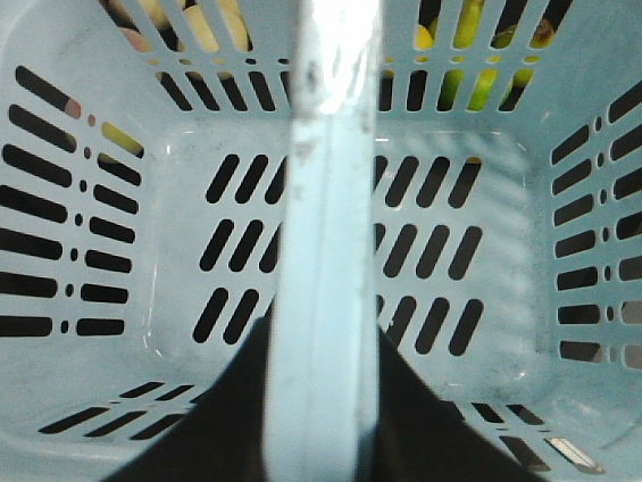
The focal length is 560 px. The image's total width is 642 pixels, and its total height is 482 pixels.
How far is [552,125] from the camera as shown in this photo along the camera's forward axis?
0.947ft

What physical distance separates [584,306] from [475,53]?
0.423 feet

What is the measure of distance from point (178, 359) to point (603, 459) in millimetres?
216

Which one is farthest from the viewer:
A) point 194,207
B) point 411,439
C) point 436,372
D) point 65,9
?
point 194,207

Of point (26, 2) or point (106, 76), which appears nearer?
point (26, 2)

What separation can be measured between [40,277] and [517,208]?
0.819 ft

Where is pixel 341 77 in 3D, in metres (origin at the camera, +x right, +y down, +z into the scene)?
(0.003, -0.027, 0.091)

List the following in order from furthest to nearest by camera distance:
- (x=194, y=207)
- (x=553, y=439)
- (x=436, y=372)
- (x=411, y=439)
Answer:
(x=194, y=207) → (x=436, y=372) → (x=553, y=439) → (x=411, y=439)

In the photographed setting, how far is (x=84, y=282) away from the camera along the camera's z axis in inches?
11.01

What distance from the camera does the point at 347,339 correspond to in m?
0.08

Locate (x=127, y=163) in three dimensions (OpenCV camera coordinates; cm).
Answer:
(-10.9, -4.4, 31.4)

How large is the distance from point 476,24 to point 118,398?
0.795 ft

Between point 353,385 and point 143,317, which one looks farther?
point 143,317

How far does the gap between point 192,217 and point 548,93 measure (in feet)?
0.68

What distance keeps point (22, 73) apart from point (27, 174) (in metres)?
0.04

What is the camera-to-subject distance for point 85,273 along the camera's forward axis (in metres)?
0.28

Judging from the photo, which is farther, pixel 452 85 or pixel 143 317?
pixel 143 317

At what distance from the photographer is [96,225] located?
0.30 metres

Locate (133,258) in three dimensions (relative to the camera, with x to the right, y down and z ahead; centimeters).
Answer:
(-10.7, 1.0, 32.0)

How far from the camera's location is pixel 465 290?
0.31 m

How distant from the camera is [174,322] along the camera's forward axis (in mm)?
326

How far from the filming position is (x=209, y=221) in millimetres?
336

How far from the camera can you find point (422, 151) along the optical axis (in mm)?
329
